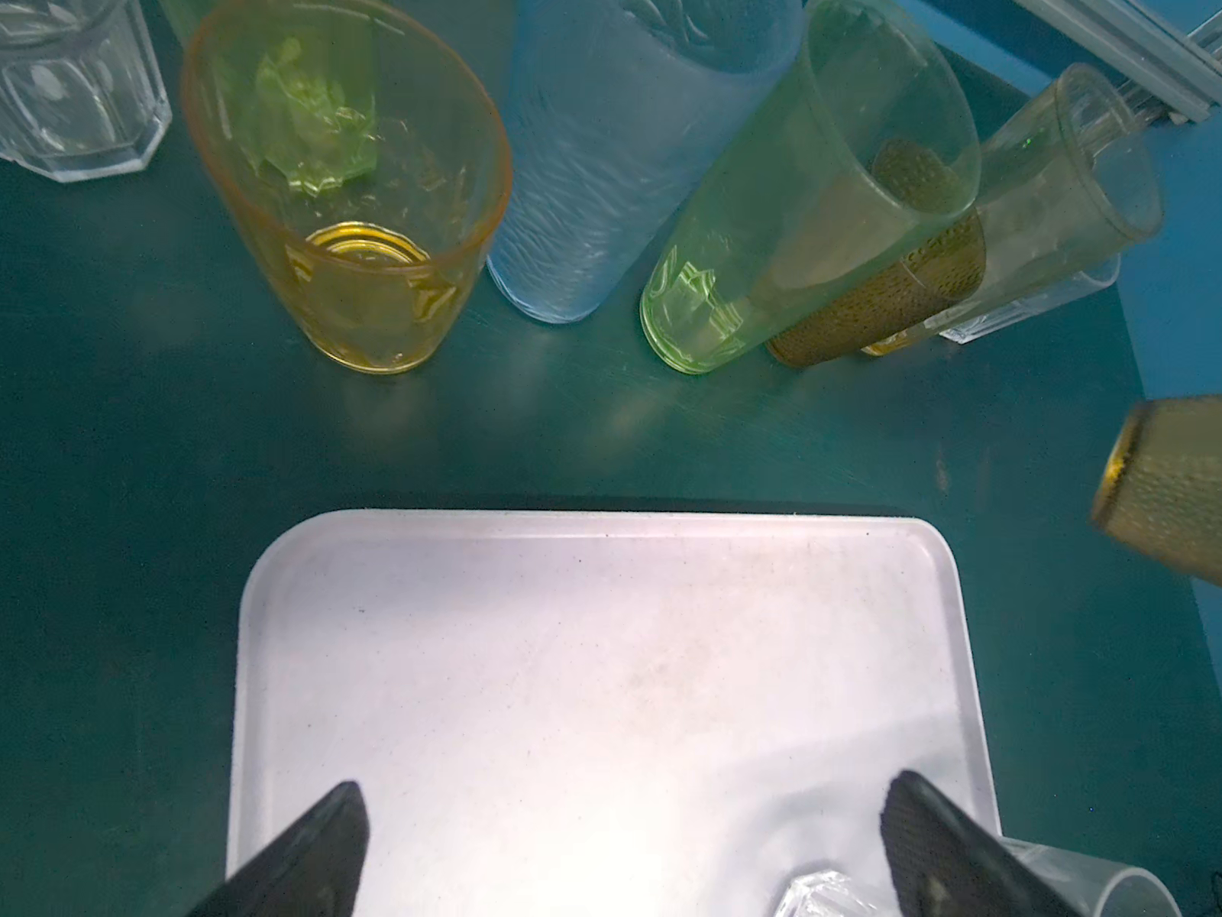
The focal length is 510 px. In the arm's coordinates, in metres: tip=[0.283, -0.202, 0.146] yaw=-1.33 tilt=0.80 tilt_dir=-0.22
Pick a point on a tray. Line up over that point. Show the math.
Tray: at (626, 708)
Going straight down, the gripper lands at: (485, 715)
Offset right in the image ~ 0.063 m
Offset up in the image ~ -0.001 m
Image right, in the arm's axes = (cos(yaw), sin(yaw)) = (cos(-1.33), sin(-1.33)) = (0.238, -0.971)
Image up, in the arm's axes = (-sin(yaw), cos(yaw)) = (0.971, 0.238)
Move = offset right * image right + offset up * image up = 0.063 * (0.238, -0.971) + (-0.001) * (0.971, 0.238) = (0.014, -0.061) m
Target = tip + move = (0.283, -0.202) + (0.014, -0.061) = (0.297, -0.263) m
Length of the move = sqrt(0.014**2 + (-0.061)**2) = 0.063 m
Lined up before the move (within 0.02 m)? 0.063 >= 0.02, so no
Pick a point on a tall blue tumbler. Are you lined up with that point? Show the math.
Tall blue tumbler: at (641, 81)
Going straight down, the gripper lands at: (485, 715)
Offset right in the image ~ 0.008 m
Offset up in the image ~ 0.163 m
Image right, in the arm's axes = (cos(yaw), sin(yaw)) = (cos(-1.33), sin(-1.33)) = (0.238, -0.971)
Image up, in the arm's axes = (-sin(yaw), cos(yaw)) = (0.971, 0.238)
Move = offset right * image right + offset up * image up = 0.008 * (0.238, -0.971) + 0.163 * (0.971, 0.238) = (0.160, 0.031) m
Target = tip + move = (0.283, -0.202) + (0.160, 0.031) = (0.443, -0.171) m
Length of the move = sqrt(0.160**2 + 0.031**2) = 0.163 m
Lined up (within 0.02 m)? 0.163 >= 0.02, so no
